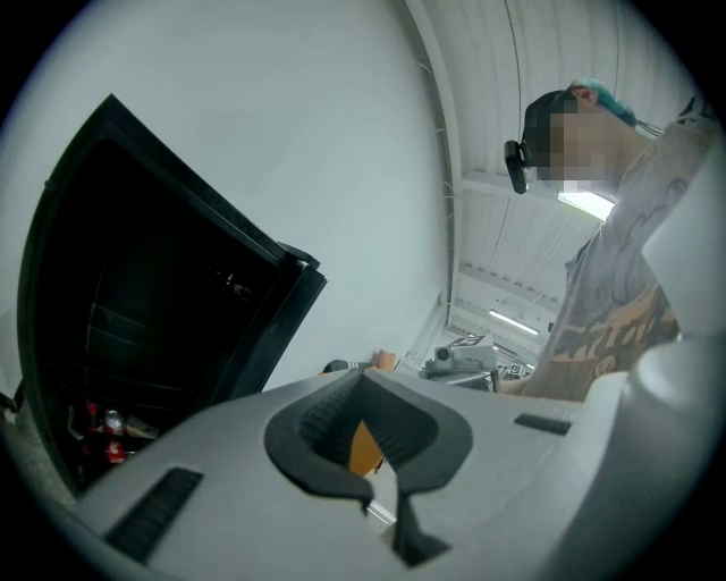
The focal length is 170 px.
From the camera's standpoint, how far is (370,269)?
120.7 centimetres

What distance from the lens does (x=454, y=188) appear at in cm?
152.5

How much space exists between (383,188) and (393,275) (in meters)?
0.706

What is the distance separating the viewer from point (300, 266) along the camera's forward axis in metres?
0.262

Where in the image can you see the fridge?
(136,340)

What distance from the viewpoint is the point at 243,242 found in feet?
0.611

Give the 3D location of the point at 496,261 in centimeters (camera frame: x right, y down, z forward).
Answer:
(202.0, -41.0, 219.5)

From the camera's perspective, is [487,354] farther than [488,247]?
No

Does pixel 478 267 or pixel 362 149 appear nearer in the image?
pixel 362 149

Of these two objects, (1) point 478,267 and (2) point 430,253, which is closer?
(2) point 430,253

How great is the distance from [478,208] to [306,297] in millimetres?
2212

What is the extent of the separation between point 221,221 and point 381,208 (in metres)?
1.051

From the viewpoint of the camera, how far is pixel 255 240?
196 mm

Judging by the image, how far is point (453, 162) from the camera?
127.3 cm

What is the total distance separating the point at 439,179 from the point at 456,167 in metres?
0.236

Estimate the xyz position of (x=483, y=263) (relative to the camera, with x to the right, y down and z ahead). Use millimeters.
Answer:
(1967, -403, 2433)

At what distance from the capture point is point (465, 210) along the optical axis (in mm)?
1809

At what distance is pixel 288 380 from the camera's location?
3.212 feet
